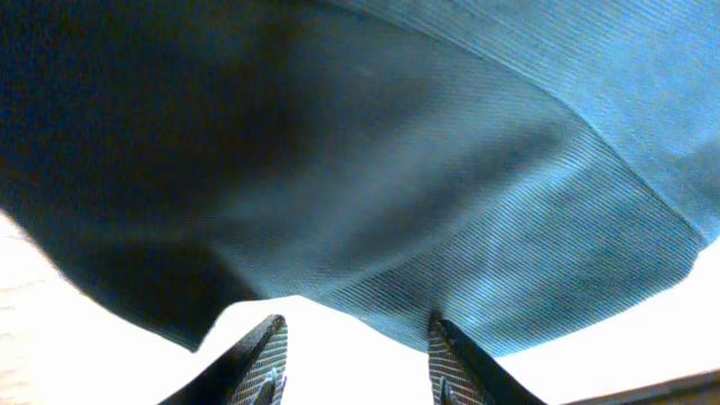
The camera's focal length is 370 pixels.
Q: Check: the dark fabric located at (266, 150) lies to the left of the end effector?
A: yes
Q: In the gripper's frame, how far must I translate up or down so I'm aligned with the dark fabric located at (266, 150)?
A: up by 0.047 m
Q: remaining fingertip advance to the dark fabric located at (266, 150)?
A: 0.008 m
